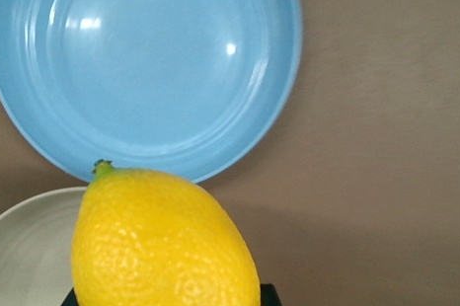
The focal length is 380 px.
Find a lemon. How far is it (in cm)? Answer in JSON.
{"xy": [165, 279], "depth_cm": 11.1}
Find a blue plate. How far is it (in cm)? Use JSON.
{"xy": [143, 38], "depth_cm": 25.6}
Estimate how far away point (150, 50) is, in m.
0.257
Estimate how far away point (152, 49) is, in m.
0.257
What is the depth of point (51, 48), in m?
0.255
